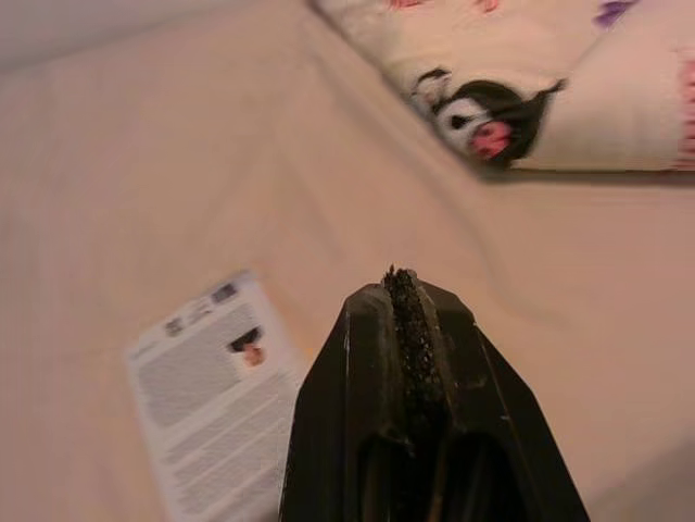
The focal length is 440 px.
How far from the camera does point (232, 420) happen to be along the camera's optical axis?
0.314 meters

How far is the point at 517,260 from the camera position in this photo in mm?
360

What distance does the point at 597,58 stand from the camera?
1.175 feet

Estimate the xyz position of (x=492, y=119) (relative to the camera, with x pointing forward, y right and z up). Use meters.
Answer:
(0.395, 0.132, 0.124)

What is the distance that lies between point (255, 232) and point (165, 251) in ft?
0.286

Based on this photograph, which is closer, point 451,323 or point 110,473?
point 451,323

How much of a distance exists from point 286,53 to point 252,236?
0.315 m

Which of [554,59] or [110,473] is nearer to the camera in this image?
[110,473]

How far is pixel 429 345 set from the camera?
0.231 ft

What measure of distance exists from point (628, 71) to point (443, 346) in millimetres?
379

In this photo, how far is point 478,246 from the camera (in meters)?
0.373

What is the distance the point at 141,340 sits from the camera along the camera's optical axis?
0.361m

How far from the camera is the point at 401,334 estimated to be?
0.250ft

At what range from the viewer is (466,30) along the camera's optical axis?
0.477 m

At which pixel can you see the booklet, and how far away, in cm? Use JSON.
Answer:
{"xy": [211, 392], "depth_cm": 32.8}

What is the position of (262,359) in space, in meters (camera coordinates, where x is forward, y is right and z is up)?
(0.335, -0.064, -0.078)

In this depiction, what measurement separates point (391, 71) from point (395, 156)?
0.118 meters

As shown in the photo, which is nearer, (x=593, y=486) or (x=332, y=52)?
(x=593, y=486)
